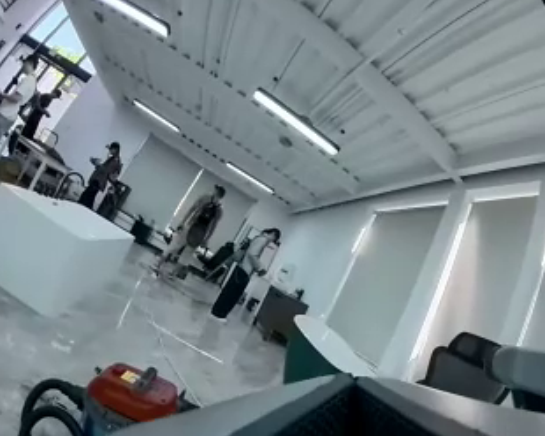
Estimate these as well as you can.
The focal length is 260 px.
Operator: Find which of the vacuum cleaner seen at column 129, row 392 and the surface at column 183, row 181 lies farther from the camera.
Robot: surface at column 183, row 181
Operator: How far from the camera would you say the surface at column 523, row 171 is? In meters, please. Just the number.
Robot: 1.713
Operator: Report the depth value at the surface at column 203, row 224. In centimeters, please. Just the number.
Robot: 487.6
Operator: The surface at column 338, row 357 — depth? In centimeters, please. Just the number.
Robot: 222.2
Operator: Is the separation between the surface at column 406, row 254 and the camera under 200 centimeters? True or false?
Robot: false
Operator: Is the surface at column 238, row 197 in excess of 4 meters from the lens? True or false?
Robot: true
